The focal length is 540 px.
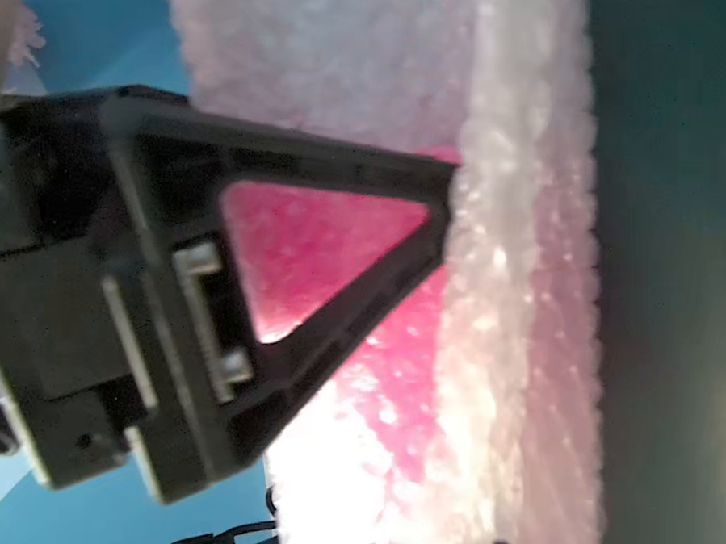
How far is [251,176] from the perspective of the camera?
0.360 feet

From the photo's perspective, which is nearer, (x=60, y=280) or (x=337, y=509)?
(x=60, y=280)

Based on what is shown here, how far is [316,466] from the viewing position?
15.5 cm

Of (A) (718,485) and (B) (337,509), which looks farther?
(B) (337,509)

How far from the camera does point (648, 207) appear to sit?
0.124m

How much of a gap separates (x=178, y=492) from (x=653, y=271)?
0.113 metres

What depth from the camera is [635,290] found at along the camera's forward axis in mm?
130

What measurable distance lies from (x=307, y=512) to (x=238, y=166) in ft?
0.322

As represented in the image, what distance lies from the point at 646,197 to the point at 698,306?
0.028 m

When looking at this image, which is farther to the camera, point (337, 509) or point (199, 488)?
point (337, 509)

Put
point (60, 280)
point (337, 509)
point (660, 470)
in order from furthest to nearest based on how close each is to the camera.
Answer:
point (337, 509)
point (660, 470)
point (60, 280)

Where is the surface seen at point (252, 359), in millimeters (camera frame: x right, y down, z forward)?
(-20, 16, 112)

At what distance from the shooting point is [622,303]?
0.442ft

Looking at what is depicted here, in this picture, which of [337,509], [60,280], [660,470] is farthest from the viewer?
[337,509]

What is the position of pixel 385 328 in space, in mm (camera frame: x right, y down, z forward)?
(7, 14, 142)

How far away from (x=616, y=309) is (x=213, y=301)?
99mm

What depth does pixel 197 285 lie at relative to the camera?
104 mm

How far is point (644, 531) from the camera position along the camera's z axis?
0.135 m

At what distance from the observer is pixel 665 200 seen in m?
0.119

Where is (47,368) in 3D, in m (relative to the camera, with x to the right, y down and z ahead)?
(-0.055, 0.016, 0.110)

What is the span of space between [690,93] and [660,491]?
0.305 ft

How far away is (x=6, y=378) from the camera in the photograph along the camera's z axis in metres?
0.109
